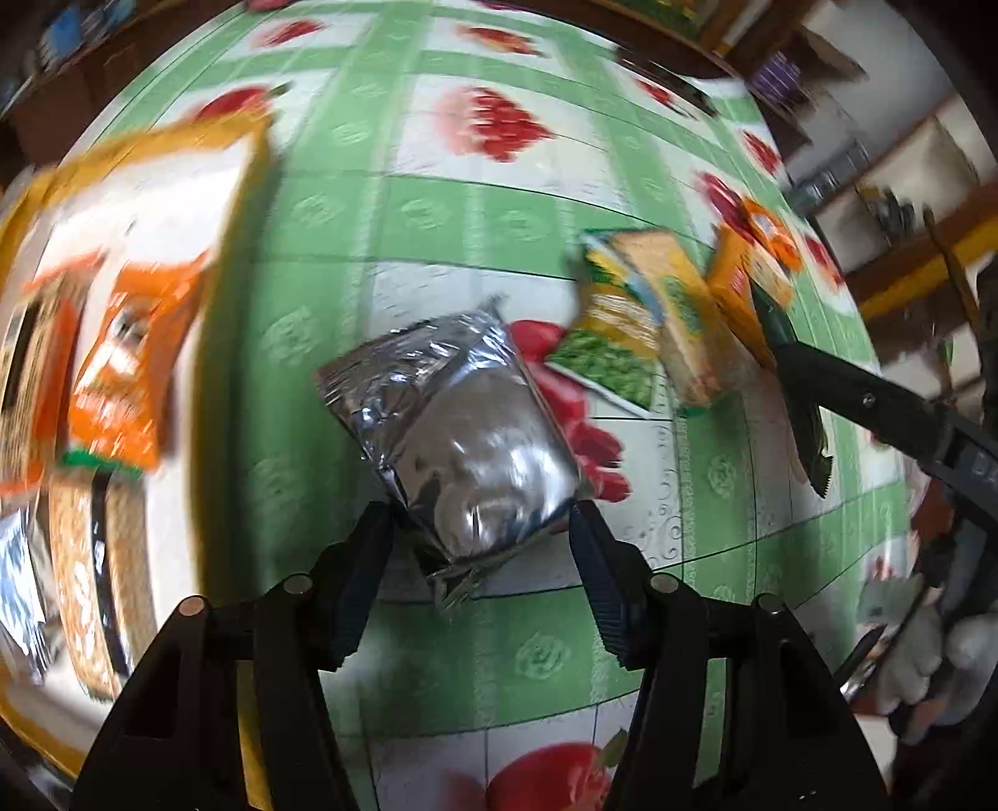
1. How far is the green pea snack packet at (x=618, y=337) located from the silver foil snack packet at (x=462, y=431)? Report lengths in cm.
9.2
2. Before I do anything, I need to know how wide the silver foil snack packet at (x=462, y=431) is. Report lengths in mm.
53
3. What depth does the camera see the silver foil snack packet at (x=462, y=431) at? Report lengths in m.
0.106
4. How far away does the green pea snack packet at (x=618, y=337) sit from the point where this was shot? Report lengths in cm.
16.0
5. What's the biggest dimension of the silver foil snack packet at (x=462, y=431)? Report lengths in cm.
7.5
